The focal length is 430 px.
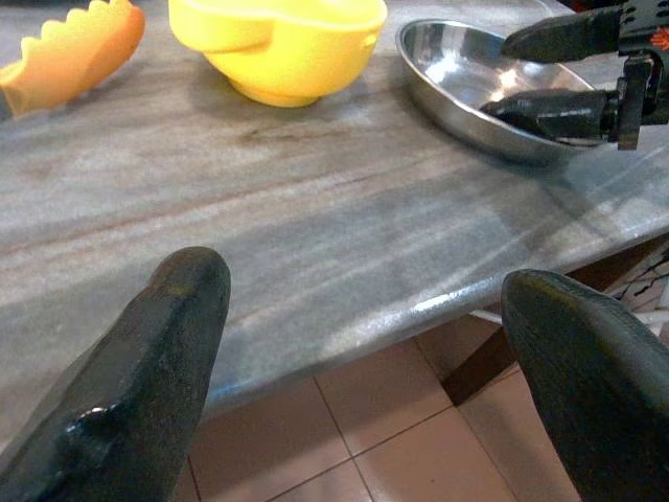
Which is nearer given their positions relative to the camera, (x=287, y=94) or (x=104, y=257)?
(x=104, y=257)

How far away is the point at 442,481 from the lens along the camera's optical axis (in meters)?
0.812

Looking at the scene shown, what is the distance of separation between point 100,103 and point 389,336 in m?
0.169

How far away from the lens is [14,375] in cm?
11.8

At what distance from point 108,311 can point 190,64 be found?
16.0 centimetres

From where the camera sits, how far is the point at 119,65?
8.09 inches

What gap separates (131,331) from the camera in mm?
66

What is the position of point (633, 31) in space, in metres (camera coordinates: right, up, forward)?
(0.147, 0.110, 0.213)

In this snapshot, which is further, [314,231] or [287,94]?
[287,94]

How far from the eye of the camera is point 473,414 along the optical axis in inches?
35.95

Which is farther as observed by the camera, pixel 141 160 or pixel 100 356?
pixel 141 160

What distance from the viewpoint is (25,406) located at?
0.376ft

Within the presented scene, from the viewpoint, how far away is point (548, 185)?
0.248m

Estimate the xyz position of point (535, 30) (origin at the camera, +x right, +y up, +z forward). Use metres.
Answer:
(0.129, 0.145, 0.280)

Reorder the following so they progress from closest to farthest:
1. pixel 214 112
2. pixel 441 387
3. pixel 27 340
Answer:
1. pixel 27 340
2. pixel 214 112
3. pixel 441 387

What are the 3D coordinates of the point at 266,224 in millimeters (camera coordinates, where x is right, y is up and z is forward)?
(-30, 11, 177)

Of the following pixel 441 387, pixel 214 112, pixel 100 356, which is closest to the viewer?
pixel 100 356

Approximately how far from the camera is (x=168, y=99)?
0.699ft

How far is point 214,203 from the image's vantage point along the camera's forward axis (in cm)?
17.7

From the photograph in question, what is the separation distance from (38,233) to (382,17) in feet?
0.584

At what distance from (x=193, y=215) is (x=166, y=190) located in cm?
1.7

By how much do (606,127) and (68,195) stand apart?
0.248m

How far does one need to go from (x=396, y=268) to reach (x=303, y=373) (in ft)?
0.202
